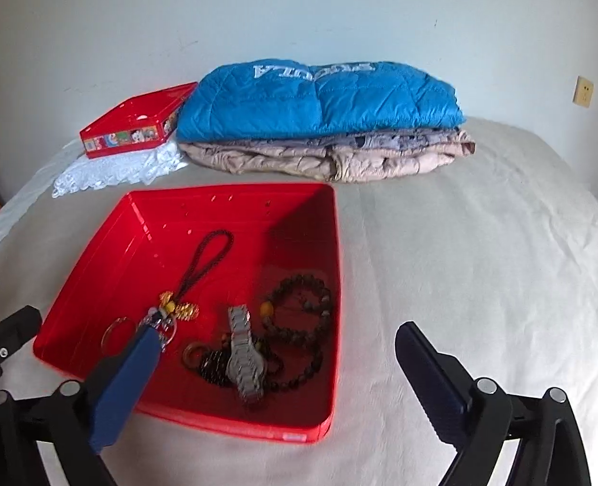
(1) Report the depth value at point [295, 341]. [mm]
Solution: 240
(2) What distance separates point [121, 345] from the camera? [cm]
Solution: 24
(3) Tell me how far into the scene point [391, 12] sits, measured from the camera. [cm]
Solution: 48
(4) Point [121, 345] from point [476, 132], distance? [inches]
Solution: 29
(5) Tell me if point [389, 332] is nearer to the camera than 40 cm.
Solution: yes
